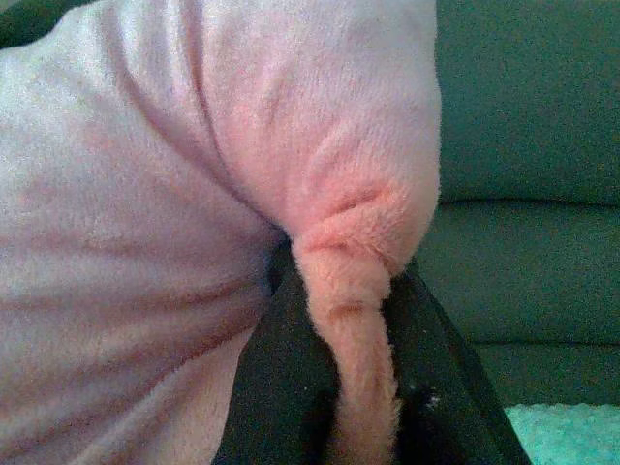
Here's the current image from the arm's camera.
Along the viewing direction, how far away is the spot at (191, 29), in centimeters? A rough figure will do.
roughly 9 cm
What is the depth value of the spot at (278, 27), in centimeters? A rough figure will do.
roughly 8 cm
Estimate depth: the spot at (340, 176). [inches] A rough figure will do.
roughly 3 in
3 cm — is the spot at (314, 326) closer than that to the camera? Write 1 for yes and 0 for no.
0
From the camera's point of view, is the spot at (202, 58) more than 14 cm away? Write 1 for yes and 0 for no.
0
